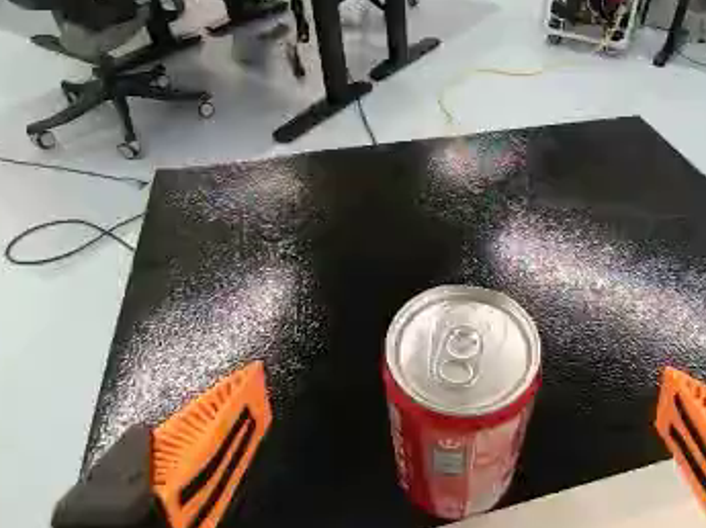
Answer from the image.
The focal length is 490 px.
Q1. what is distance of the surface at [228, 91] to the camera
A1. 243.1 centimetres.

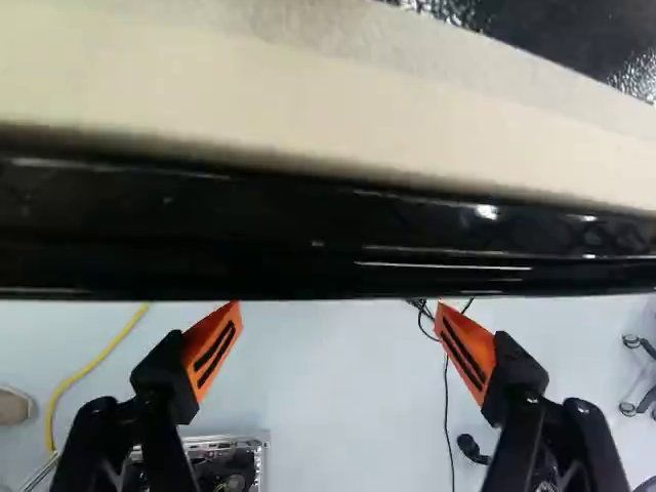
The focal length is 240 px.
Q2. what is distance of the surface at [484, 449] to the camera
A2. 107.3 centimetres.

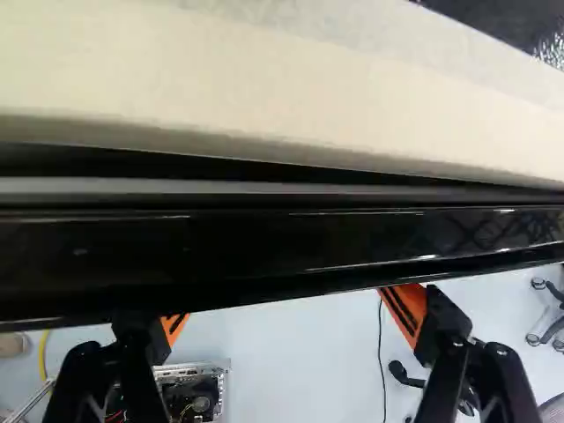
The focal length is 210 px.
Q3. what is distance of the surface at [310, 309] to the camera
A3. 93.0 centimetres.

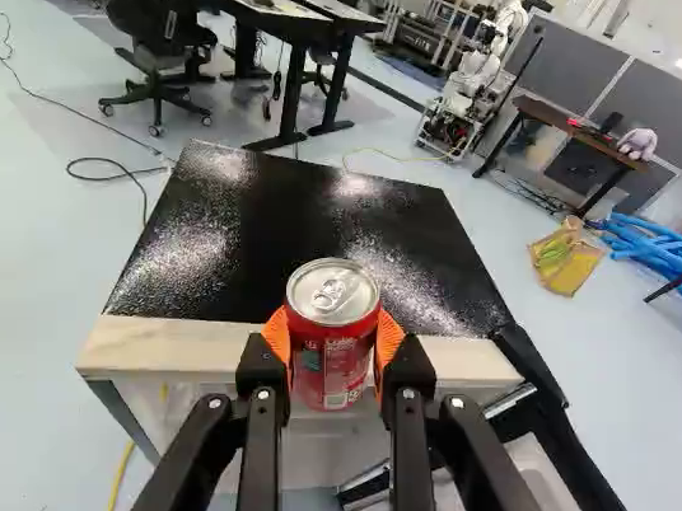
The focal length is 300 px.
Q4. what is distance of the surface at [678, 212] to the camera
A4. 260.0 centimetres.

